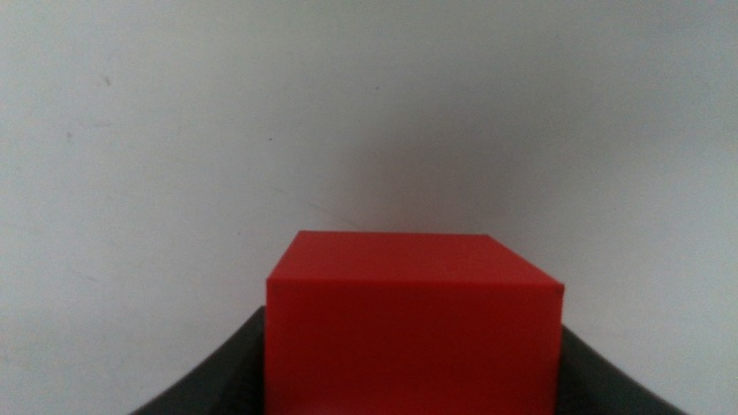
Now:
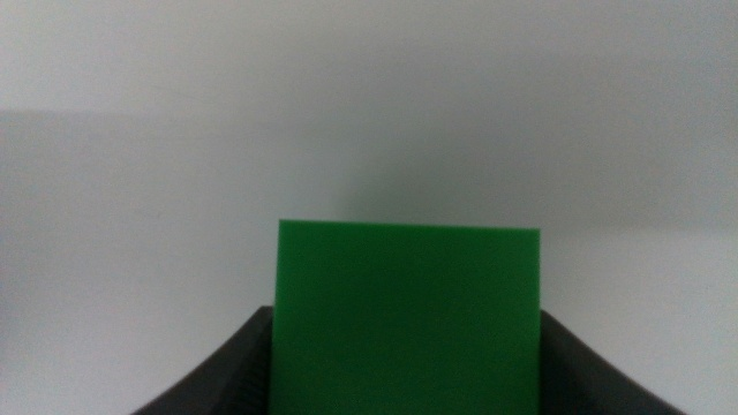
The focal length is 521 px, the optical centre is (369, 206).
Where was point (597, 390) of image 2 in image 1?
on the gripper
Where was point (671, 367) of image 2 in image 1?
out of view
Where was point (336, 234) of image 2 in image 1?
moved
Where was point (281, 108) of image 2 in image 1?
out of view
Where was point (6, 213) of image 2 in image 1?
out of view
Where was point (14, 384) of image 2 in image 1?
out of view
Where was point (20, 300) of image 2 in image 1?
out of view
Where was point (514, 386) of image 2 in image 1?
on the gripper
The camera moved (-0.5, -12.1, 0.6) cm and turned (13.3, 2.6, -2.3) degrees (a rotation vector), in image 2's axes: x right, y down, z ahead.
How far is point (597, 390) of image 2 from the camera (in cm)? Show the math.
Same point in image 1: it moves with the camera, so can't triangulate
Estimated depth: about 8.2 cm
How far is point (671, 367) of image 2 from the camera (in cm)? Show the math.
Same point in image 1: out of view, so can't triangulate
Estimated depth: about 16.3 cm
